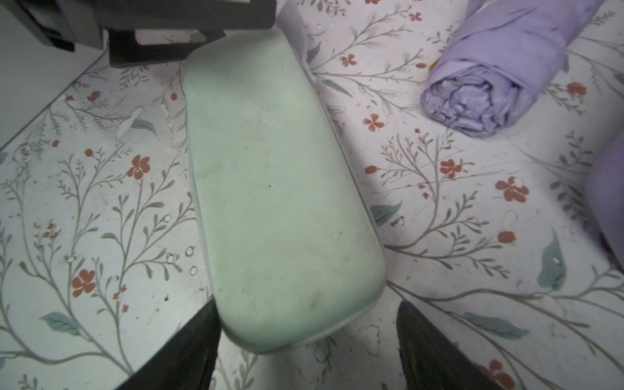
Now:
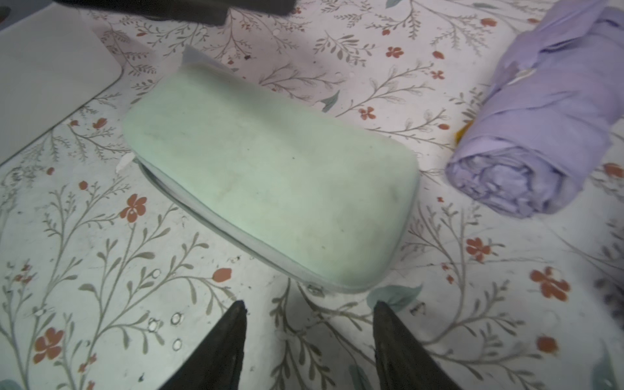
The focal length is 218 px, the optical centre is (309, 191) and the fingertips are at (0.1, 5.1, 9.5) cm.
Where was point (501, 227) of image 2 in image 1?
[472, 148]
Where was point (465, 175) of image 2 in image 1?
[436, 102]
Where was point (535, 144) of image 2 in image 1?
[494, 60]
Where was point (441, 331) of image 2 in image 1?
[417, 236]
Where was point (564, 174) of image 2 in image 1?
[520, 86]
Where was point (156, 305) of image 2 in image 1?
[171, 242]
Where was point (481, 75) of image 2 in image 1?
[457, 13]
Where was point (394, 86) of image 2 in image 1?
[374, 32]
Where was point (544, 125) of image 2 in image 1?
[503, 42]
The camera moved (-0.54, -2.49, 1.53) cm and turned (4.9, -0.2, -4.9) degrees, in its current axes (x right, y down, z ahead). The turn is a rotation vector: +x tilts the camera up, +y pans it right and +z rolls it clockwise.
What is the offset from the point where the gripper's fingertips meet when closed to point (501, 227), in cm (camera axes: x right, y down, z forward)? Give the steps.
Match in image 1: (472, 148)
Lens distortion: small, but non-square pixels can throw off triangulation
Depth ~ 13.1 cm
Right of the camera ~ 11.6 cm
Down from the camera ~ 2.0 cm
Offset = (right, down, depth) - fingertips = (11.6, 2.0, 13.1) - (0.1, 5.1, 9.5) = (11.5, -3.1, 3.6) cm
Between the fingers? no
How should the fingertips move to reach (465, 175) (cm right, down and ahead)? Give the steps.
Match in image 1: (436, 102)
Lens distortion: small, but non-square pixels can throw off triangulation
Depth ~ 12.3 cm
Right of the camera = (x - centre x) * depth / focal length = (465 - 309) * 12.3 / 218 = 8.8 cm
Down from the camera = (y - centre y) * depth / focal length = (175 - 191) * 12.3 / 218 = -0.9 cm
Offset = (right, down, depth) - fingertips = (8.8, -0.9, 12.3) - (0.1, 5.1, 9.5) = (8.7, -6.0, 2.8) cm
Between the fingers? no
